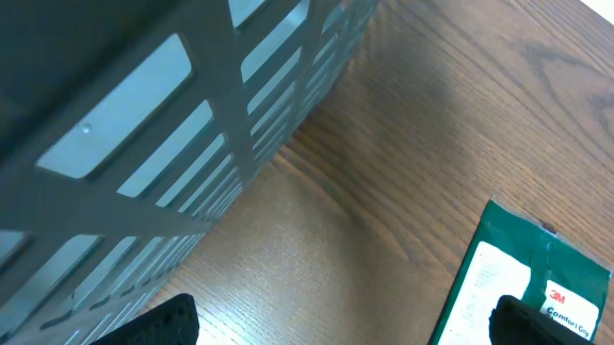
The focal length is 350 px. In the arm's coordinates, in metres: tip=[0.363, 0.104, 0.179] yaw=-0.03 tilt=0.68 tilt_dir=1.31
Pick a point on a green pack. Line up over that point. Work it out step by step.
Green pack: pixel (522, 262)
Spot straight below the gripper: (295, 281)
Gap right in the image ≈ 0.198 m
Gap up in the image ≈ 0.016 m
Image right, in the arm's axes = (cos(yaw), sin(yaw)) = (cos(-0.03), sin(-0.03)) = (1.000, -0.030)
Image up, in the arm's axes = (-sin(yaw), cos(yaw)) = (0.030, 1.000)
Move = gap right * image right + gap up * image up = 0.198 * (1.000, -0.030) + 0.016 * (0.030, 1.000) = (0.198, 0.010) m
Goal = tip + move = (0.363, 0.104) + (0.198, 0.010) = (0.561, 0.114) m
Distance to move = sqrt(0.198^2 + 0.010^2) = 0.198 m
Already lined up (within 0.02 m)? 0.198 >= 0.02, so no
